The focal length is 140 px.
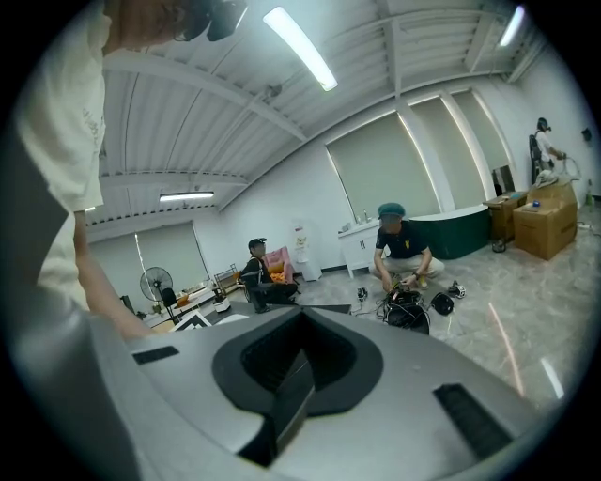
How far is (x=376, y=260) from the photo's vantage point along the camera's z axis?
4.342ft

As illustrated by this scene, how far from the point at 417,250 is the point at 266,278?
6.097 feet

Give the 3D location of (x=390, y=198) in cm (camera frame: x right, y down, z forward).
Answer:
(166.4, -71.4, 232.9)

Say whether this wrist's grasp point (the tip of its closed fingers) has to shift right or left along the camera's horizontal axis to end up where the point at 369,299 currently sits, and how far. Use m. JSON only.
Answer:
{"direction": "right", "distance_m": 0.861}

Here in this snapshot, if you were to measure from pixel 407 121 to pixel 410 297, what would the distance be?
2843 millimetres

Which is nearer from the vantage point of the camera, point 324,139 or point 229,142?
point 229,142

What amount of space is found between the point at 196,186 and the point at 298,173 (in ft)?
8.383

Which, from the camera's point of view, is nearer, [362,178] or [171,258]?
[362,178]

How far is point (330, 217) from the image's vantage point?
115.04 inches

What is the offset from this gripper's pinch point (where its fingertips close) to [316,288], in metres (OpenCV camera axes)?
(0.300, 0.879, 2.338)

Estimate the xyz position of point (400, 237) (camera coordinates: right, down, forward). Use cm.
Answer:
(93.8, 0.2, 116.8)

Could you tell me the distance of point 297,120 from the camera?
7.149ft

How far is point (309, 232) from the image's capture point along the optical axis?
319.9cm

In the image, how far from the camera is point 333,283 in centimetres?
241.2

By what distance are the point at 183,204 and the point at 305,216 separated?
354.0 centimetres

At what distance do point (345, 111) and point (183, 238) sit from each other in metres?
5.478

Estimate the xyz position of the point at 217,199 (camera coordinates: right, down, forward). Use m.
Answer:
(-2.816, -1.267, 4.306)

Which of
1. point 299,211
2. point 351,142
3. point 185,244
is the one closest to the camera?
point 351,142

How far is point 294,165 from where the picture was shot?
3082mm

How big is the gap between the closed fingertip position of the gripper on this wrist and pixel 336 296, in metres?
2.101

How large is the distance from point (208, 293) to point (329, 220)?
4016 mm

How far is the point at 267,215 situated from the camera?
3.711 metres

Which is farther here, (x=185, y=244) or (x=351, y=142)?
(x=185, y=244)

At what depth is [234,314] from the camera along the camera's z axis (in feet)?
2.204

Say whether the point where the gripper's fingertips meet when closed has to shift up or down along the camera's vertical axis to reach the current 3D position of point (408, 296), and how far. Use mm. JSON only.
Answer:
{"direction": "down", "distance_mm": 542}

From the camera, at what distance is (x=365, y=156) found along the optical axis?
237.0 centimetres

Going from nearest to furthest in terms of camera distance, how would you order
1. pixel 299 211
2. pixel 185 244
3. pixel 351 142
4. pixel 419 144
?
pixel 419 144 → pixel 351 142 → pixel 299 211 → pixel 185 244
